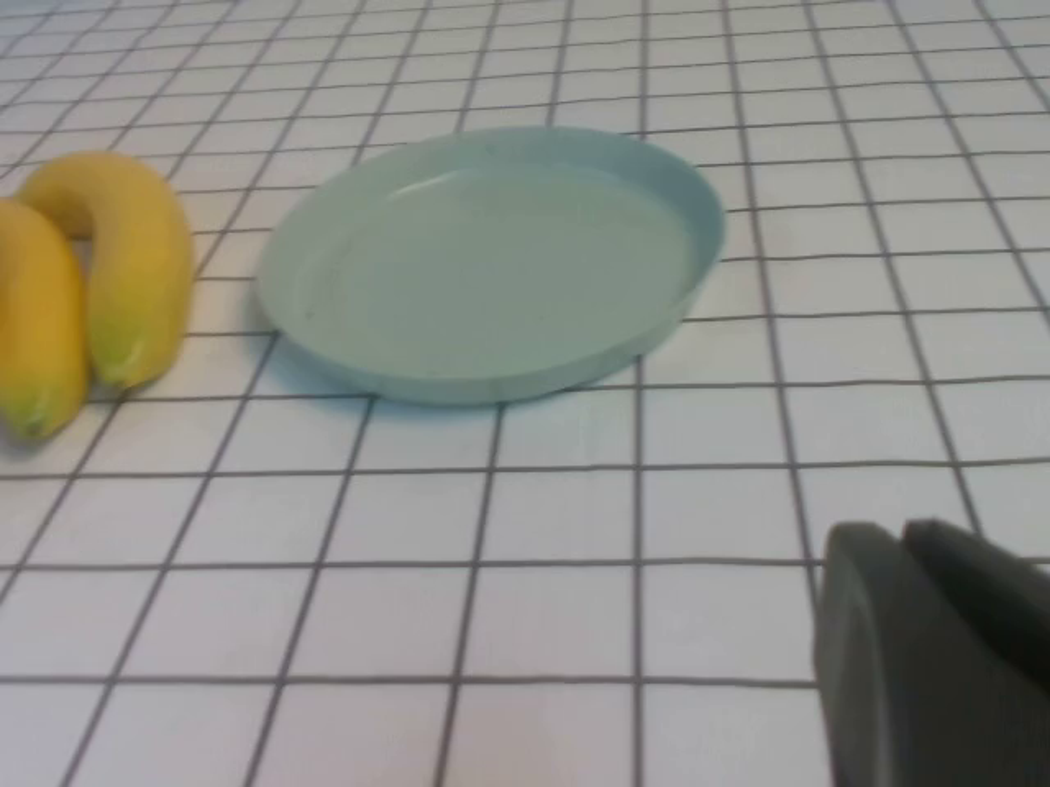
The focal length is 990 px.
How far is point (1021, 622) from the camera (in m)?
0.092
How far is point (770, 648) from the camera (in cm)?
26.8
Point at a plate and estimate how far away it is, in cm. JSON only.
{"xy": [504, 263], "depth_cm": 41.9}
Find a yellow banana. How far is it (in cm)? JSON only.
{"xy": [107, 197], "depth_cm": 40.3}
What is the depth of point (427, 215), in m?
0.453
